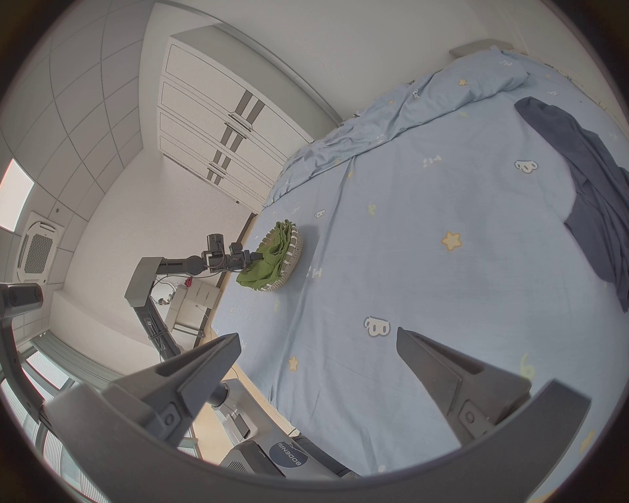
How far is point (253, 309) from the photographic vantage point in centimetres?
64.3

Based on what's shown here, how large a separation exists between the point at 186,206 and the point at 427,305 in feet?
12.255

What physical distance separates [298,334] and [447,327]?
12.87 inches

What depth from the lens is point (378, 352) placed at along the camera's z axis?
25.1cm

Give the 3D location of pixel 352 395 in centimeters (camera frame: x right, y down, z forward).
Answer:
(6.7, 25.0, 23.8)

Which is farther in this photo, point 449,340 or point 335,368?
point 335,368

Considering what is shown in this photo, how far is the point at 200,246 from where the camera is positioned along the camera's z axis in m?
2.865

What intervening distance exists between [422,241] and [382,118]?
557 millimetres

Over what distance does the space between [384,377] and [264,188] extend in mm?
2072

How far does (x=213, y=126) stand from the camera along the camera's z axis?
3.966 ft

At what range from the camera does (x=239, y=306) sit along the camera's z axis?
2.489 ft

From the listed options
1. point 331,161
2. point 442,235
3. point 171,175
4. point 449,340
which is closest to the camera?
point 449,340

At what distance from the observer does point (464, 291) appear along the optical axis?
7.81 inches

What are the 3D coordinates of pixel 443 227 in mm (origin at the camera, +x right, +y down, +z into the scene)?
(240, -45, 266)

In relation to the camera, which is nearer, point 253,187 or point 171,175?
point 253,187

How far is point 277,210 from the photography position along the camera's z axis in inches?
40.53

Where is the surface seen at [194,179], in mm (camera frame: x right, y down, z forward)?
(-2353, -1435, 2768)

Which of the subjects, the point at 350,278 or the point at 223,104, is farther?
the point at 223,104

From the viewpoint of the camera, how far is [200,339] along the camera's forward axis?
2.846m

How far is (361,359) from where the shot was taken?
0.266 m

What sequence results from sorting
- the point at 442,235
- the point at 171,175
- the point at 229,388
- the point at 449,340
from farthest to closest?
the point at 171,175
the point at 229,388
the point at 442,235
the point at 449,340

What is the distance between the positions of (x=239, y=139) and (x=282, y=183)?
797 mm

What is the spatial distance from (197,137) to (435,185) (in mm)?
2087
